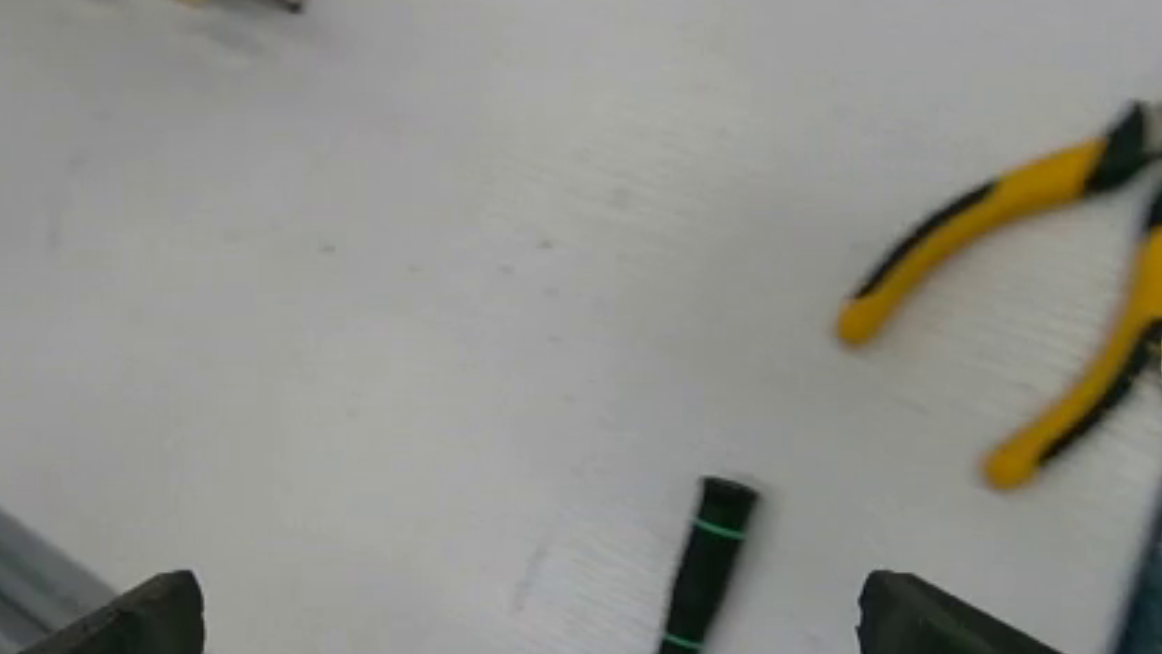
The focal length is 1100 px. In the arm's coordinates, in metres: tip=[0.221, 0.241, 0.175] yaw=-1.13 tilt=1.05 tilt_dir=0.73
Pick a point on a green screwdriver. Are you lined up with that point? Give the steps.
Green screwdriver: at (727, 504)
Where the gripper would land if lowered vertically: (819, 596)
Gap right in the image: about -0.023 m
Gap up in the image: about 0.026 m
Image right, in the arm's axes = (cos(yaw), sin(yaw)) = (cos(-1.13), sin(-1.13)) = (0.427, -0.904)
Image up, in the arm's axes = (-sin(yaw), cos(yaw)) = (0.904, 0.427)
Move = gap right * image right + gap up * image up = -0.023 * (0.427, -0.904) + 0.026 * (0.904, 0.427) = (0.014, 0.032) m
Target = tip + move = (0.221, 0.241) + (0.014, 0.032) = (0.235, 0.273) m
Length of the move = sqrt(0.014^2 + 0.032^2) = 0.035 m
Lined up (within 0.02 m)? 0.035 >= 0.02, so no
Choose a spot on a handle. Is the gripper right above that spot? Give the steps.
Handle: at (1113, 160)
Where the gripper would land if lowered vertically: (819, 596)
Gap right in the image: about 0.084 m
Gap up in the image: about 0.110 m
Image right, in the arm's axes = (cos(yaw), sin(yaw)) = (cos(-1.13), sin(-1.13)) = (0.427, -0.904)
Image up, in the arm's axes = (-sin(yaw), cos(yaw)) = (0.904, 0.427)
Move = gap right * image right + gap up * image up = 0.084 * (0.427, -0.904) + 0.110 * (0.904, 0.427) = (0.135, -0.029) m
Target = tip + move = (0.221, 0.241) + (0.135, -0.029) = (0.356, 0.212) m
Length of the move = sqrt(0.135^2 + (-0.029)^2) = 0.138 m
Lined up (within 0.02 m)? 0.138 >= 0.02, so no
